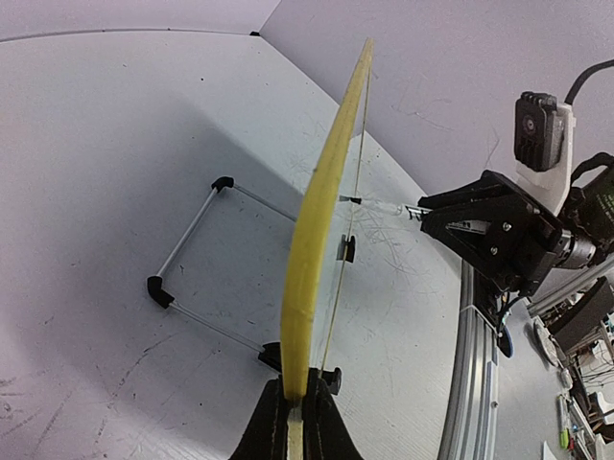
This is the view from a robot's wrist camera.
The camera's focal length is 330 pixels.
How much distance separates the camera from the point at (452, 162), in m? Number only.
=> 0.69
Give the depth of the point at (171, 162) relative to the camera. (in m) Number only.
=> 0.31
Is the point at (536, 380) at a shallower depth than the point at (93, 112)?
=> nope
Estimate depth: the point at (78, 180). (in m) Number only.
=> 0.23
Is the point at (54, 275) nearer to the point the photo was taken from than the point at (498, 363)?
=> yep
